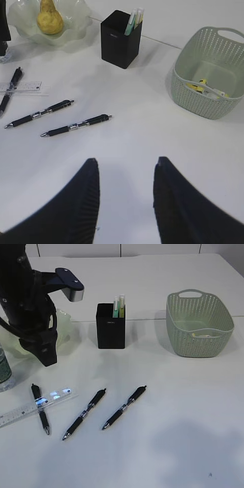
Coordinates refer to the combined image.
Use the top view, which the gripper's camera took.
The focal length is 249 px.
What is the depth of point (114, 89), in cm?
58.8
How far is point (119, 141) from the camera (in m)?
0.503
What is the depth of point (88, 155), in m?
0.480
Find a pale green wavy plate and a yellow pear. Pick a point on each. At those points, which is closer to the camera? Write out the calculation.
Pale green wavy plate: at (76, 15), depth: about 72.4 cm
Yellow pear: at (49, 19), depth: about 64.9 cm
Compare the depths: 64.9 < 72.4
Closer to the camera: yellow pear
